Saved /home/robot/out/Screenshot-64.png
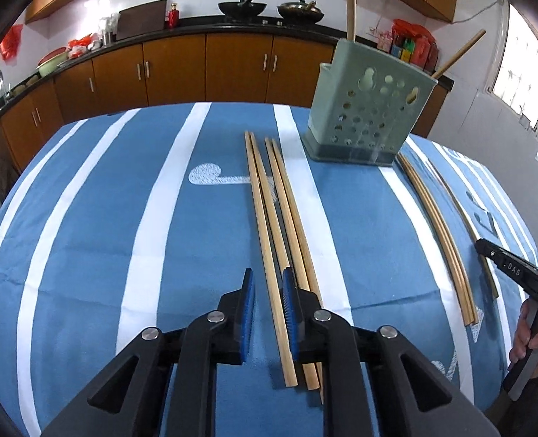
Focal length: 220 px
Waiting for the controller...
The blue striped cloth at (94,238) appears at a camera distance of 14.2 cm.
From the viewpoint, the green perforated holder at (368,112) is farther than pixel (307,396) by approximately 9.8 cm.
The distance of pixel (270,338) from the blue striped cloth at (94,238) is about 16.4 cm.
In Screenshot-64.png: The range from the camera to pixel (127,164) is 20.4 cm.
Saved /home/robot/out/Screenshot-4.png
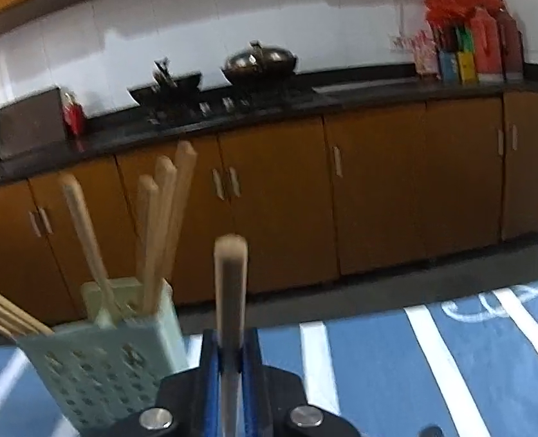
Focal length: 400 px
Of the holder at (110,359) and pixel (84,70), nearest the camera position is the holder at (110,359).
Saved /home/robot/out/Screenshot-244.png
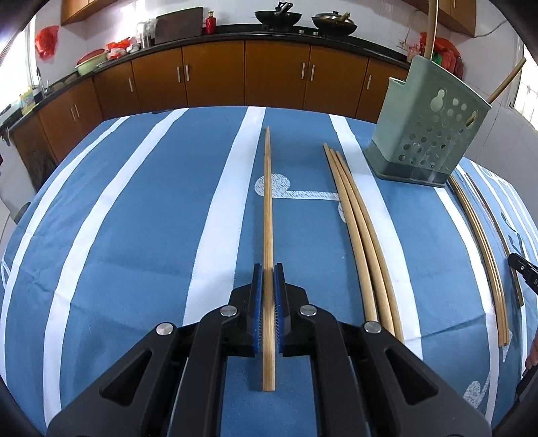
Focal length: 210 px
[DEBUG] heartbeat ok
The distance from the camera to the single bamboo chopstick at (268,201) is 16.5 cm.
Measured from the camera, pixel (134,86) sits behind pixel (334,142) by 72.3 cm.
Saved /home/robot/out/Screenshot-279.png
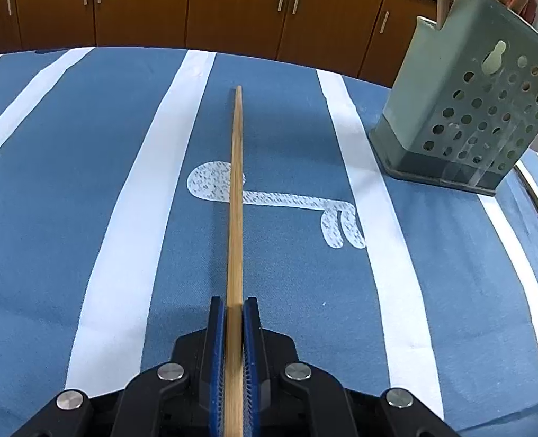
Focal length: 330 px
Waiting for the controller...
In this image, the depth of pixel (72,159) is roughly 16.6 cm.
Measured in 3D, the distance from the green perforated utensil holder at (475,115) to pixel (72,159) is 25.8 cm.
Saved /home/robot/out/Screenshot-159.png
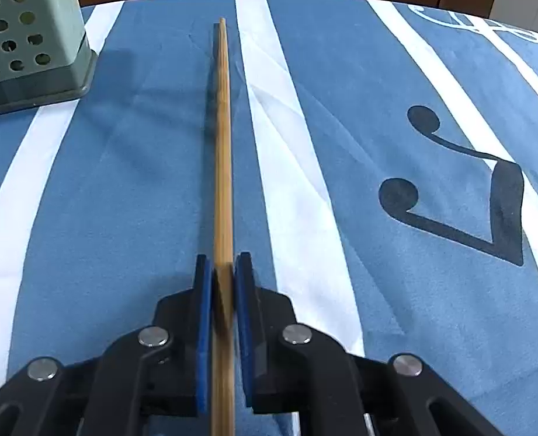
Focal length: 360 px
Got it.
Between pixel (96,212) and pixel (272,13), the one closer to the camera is pixel (96,212).
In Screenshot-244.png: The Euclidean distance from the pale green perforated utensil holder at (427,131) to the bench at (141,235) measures 28.2 cm.
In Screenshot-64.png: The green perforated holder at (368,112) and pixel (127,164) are 27.2 cm apart.
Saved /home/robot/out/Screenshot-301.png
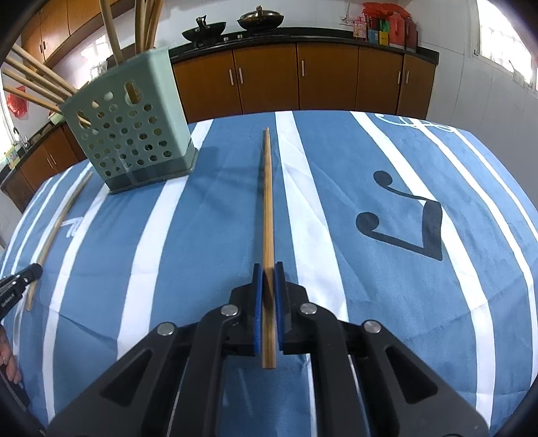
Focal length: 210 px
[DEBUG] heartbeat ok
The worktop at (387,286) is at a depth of 11.7 cm.
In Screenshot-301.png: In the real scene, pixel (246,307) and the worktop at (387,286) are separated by 9.8 cm, point to point.
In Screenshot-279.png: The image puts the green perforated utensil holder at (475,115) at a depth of 18.1 cm.
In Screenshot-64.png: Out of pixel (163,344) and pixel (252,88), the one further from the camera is pixel (252,88).
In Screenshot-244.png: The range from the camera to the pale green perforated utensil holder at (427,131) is 15.2 cm.
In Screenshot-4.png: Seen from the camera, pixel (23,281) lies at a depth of 147.5 cm.
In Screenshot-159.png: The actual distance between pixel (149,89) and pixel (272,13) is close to 13.9 cm.
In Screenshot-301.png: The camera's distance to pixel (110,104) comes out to 13.1 cm.
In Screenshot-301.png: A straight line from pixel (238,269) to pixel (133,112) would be 17.5 cm long.
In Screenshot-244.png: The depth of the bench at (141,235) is 14.2 cm.
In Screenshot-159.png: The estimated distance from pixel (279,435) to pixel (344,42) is 25.1 cm.
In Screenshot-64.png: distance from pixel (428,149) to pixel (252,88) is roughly 112.6 cm
